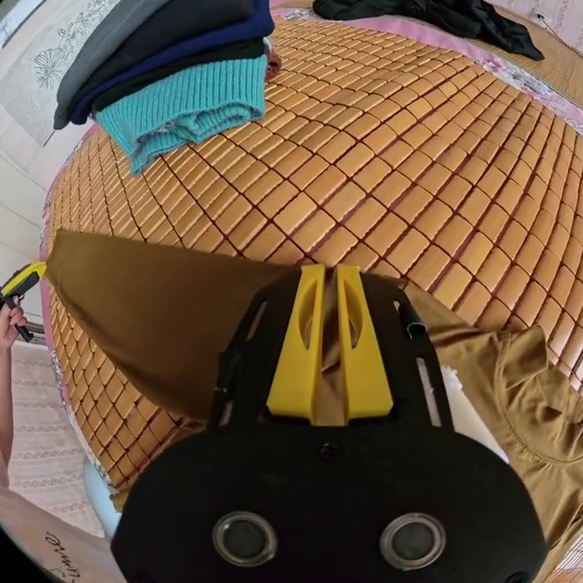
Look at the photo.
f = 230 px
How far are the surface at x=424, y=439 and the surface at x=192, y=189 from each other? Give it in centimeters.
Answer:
Approx. 30.7 cm
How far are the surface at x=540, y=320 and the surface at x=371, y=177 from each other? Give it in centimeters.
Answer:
Approx. 21.5 cm
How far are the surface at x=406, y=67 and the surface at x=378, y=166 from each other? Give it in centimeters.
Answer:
Approx. 22.2 cm
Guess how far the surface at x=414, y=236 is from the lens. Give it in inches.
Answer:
Approx. 7.1 in
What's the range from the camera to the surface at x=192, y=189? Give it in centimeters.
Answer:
Approx. 26.0 cm
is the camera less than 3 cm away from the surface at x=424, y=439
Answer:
No
